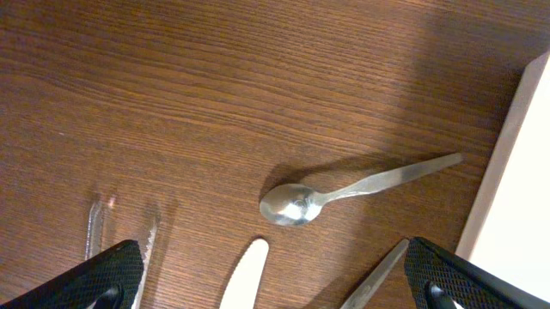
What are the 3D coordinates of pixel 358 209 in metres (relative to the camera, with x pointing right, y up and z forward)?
(0.056, -0.037, 0.189)

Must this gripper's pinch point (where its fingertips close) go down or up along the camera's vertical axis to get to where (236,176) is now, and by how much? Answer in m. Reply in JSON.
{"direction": "up", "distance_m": 0.019}

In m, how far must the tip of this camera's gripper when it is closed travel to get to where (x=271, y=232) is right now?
0.10

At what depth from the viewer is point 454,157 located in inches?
7.32

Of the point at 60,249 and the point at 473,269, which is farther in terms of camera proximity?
the point at 60,249

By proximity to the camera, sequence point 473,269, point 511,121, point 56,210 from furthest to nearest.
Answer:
1. point 56,210
2. point 511,121
3. point 473,269

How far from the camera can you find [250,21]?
0.19m

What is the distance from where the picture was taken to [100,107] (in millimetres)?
190

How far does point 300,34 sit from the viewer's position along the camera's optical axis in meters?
0.19

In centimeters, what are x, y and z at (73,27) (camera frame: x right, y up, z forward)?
(-13.9, 8.7, 18.9)

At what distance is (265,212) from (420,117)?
0.12 metres

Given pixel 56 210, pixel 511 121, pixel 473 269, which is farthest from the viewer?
pixel 56 210

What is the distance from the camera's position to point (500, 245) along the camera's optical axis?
18.4 centimetres

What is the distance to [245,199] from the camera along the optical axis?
190 millimetres

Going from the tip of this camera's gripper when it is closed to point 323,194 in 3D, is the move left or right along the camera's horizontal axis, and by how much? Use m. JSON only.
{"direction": "right", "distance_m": 0.030}

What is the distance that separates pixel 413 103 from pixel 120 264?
18.6 centimetres

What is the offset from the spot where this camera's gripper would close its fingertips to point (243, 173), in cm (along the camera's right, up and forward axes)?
(-2.1, 2.1, 9.4)

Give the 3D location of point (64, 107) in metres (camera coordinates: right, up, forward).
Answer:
(-0.146, 0.033, 0.191)

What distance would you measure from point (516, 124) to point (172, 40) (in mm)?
214

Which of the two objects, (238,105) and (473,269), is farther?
(238,105)

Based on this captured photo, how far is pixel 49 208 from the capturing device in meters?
0.19

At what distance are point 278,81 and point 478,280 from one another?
153 millimetres

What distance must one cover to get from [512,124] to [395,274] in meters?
0.12

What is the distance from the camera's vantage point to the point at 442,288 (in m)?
0.08

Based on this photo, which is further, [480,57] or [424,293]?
[480,57]

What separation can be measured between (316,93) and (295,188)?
65 mm

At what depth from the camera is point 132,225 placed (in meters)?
0.19
